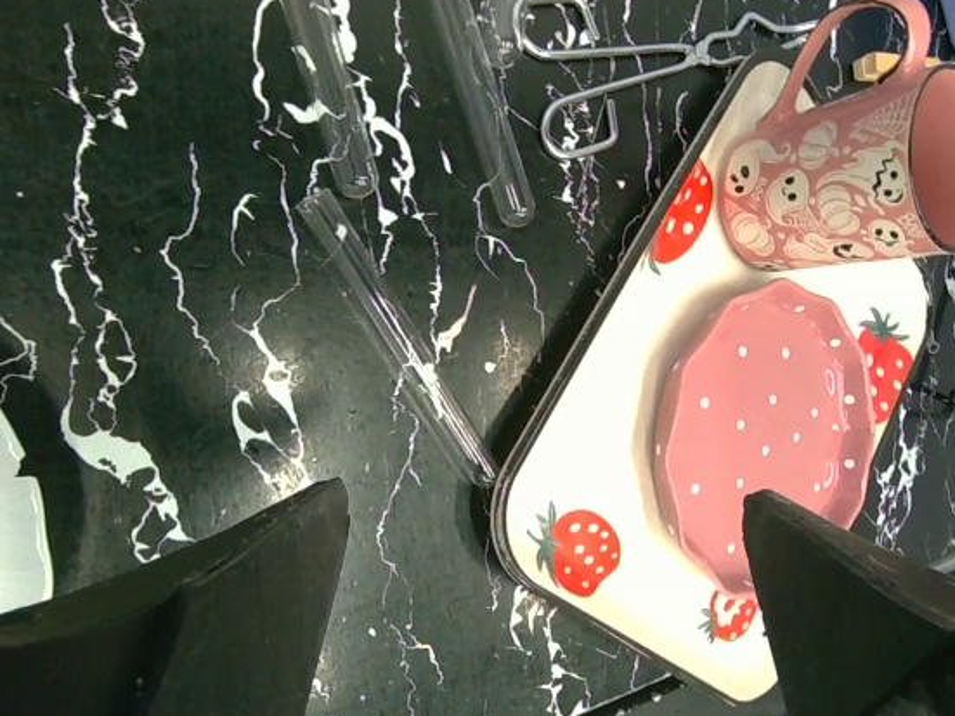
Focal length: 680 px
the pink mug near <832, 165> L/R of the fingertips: right
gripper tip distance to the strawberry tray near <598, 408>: 212 mm
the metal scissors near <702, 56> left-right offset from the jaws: 83 mm right
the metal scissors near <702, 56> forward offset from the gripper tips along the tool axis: 324 mm
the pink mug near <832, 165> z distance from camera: 330 mm
